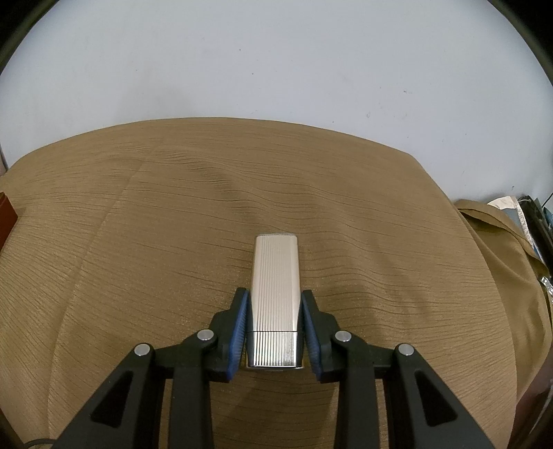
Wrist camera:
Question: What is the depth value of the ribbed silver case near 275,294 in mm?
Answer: About 107 millimeters.

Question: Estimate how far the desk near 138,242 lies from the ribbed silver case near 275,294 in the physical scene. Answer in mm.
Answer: About 132 millimeters apart.

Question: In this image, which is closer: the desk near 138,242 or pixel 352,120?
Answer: Pretty sure it's the desk near 138,242.

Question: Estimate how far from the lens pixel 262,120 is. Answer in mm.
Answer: Its depth is about 366 millimeters.

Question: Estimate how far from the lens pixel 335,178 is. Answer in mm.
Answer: I'd say 250 millimeters.

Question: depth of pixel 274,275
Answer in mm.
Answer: Roughly 115 millimeters.

